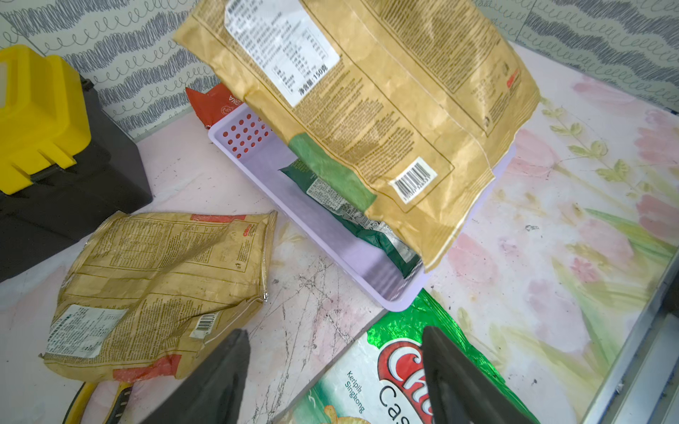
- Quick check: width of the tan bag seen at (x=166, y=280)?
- ~10.5 in
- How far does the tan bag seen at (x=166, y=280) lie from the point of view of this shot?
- ~11.5 in
